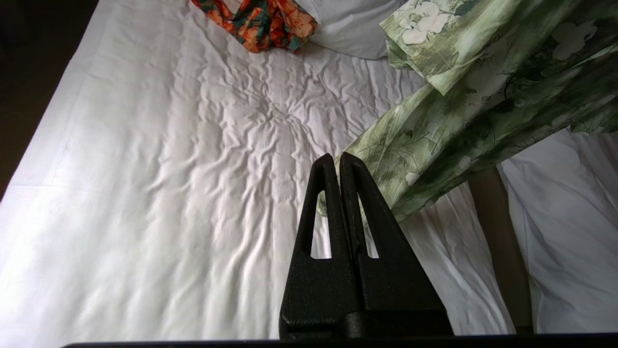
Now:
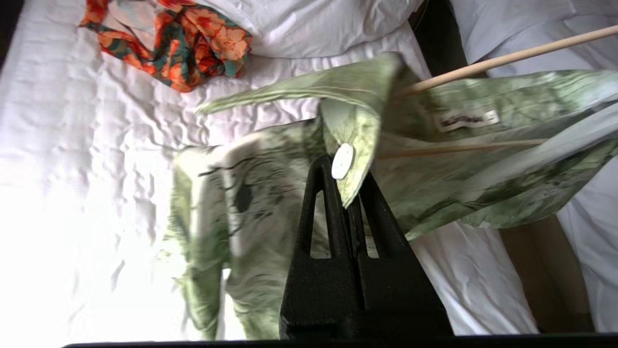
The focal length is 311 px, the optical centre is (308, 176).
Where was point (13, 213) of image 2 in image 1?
[110, 102]
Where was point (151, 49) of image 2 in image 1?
[233, 11]
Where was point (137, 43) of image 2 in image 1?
[223, 3]
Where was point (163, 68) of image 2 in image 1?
[241, 28]
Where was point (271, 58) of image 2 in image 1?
[322, 47]
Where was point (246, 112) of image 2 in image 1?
[299, 80]
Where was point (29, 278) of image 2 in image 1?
[120, 153]
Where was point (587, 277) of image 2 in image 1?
[532, 290]
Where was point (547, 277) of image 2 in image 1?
hidden
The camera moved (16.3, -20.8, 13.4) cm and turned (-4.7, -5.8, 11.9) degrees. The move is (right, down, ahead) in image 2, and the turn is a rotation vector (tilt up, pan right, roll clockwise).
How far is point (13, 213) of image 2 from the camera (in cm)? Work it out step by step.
Match in image 1: (110, 102)
Lens distortion: small
Corrected for the turn = (110, 102) rotated by (4.7, 5.8, -11.9) degrees = (136, 118)
Parallax in x = 136 − 13 = 123 px
Pixels from centre = 136 − 308 = -172 px
Depth = (focal length × move right − pixels from centre × move ahead) / parallax = (311 × 16.3 − (-172) × 13.4) / 123 = (5069.3 − (-2304.8)) / 123 = 7374.1 / 123 = 60.0 cm
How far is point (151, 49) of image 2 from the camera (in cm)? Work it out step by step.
Match in image 1: (233, 11)
Lens distortion: small
Corrected for the turn = (233, 11) rotated by (4.7, 5.8, -11.9) degrees = (227, -2)
Parallax in x = 227 − 151 = 76 px
Pixels from centre = 227 − 308 = -81 px
Depth = (focal length × move right − pixels from centre × move ahead) / parallax = (311 × 16.3 − (-81) × 13.4) / 76 = (5069.3 − (-1085.4)) / 76 = 6154.7 / 76 = 81.0 cm
